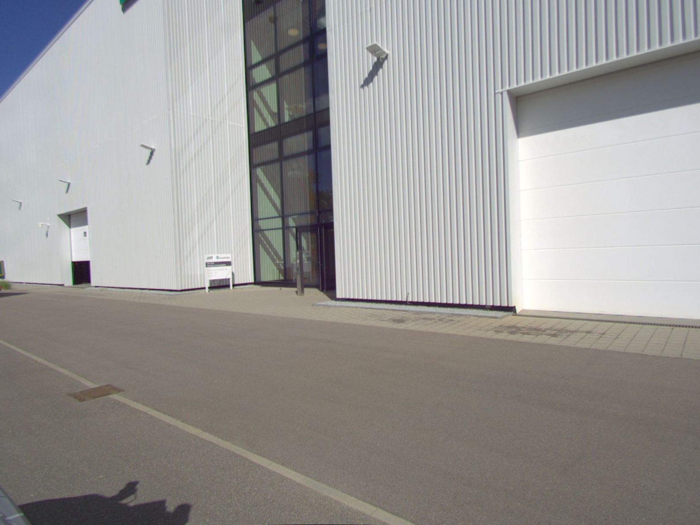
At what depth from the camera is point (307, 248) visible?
65.3 feet

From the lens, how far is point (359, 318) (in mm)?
9674

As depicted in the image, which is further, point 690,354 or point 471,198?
point 471,198

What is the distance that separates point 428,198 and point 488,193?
1396 millimetres

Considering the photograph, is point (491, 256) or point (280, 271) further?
point (280, 271)

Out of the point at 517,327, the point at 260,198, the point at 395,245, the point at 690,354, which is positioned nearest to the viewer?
the point at 690,354

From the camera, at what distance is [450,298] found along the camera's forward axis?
9.77 m

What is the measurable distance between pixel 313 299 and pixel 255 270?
705 cm

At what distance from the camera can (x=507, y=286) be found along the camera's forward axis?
29.5 ft

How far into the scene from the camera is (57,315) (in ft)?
42.8

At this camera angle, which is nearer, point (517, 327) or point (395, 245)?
point (517, 327)

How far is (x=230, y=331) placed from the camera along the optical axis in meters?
8.86

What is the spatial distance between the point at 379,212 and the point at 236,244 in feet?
34.2

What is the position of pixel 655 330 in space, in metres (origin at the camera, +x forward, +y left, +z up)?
(7.22, -4.84, -1.05)

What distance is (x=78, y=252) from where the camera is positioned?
2591 cm

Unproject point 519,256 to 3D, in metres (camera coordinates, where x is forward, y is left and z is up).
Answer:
(9.31, -3.51, 0.12)

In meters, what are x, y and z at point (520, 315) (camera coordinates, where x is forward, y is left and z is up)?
(9.02, -3.44, -1.04)

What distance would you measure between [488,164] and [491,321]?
10.2 feet

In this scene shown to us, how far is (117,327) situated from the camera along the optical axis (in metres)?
10.1

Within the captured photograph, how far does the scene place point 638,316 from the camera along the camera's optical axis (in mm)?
8195

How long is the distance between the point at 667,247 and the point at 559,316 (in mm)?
2111

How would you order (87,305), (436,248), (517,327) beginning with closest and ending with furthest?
(517,327) < (436,248) < (87,305)

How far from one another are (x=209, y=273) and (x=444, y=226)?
1098cm
